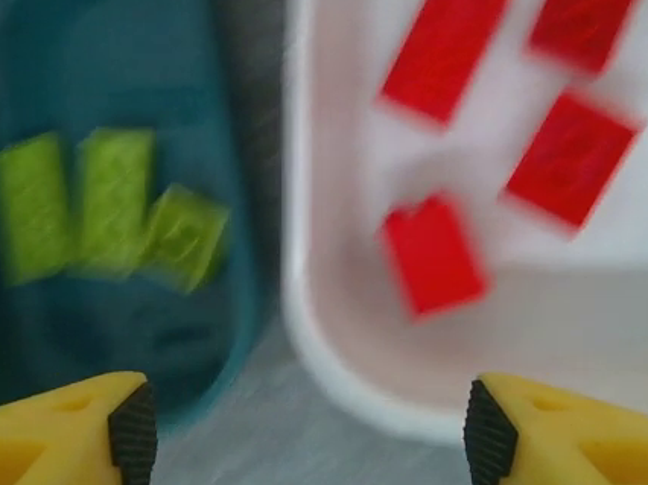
Estimate depth: the red lego at (457, 22).
Options: 23.8 centimetres | 68.0 centimetres | 40.2 centimetres | 114.9 centimetres
Answer: 23.8 centimetres
How far is the teal bin at (37, 2) from the fingertips, broken down into sideways, up-down and forward-back?
Options: right: 14.5 centimetres, then up: 1.8 centimetres, then forward: 25.5 centimetres | left: 14.5 centimetres, then up: 1.8 centimetres, then forward: 25.5 centimetres
Answer: left: 14.5 centimetres, then up: 1.8 centimetres, then forward: 25.5 centimetres
If the end effector should aim straight at the red lego at (457, 22), what in-plane move is needed?
Options: right: 5.9 centimetres, then down: 2.4 centimetres | right: 5.9 centimetres, then up: 2.4 centimetres | left: 5.9 centimetres, then down: 2.4 centimetres | left: 5.9 centimetres, then up: 2.4 centimetres
Answer: right: 5.9 centimetres, then up: 2.4 centimetres
